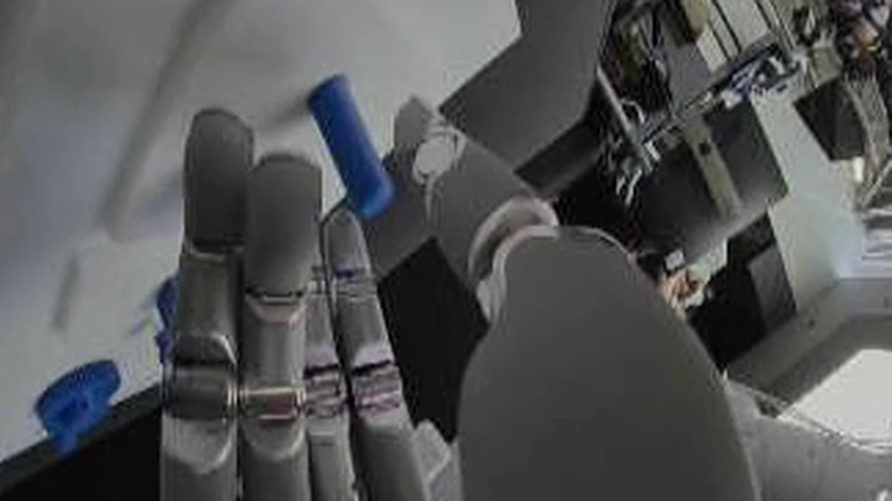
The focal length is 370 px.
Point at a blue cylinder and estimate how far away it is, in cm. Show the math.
Position in the image: (367, 185)
Endpoints: (323, 84), (379, 213)
Size in the image = sqrt((379 - 323)^2 + (213 - 84)^2) = 141 px
Actual size: about 4.6 cm
Depth = focal length * actual size / size in the image = 370 * 4.6 / 141 = 12.1 cm
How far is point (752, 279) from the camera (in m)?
2.617
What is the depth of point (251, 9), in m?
0.084
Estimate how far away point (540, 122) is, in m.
0.439
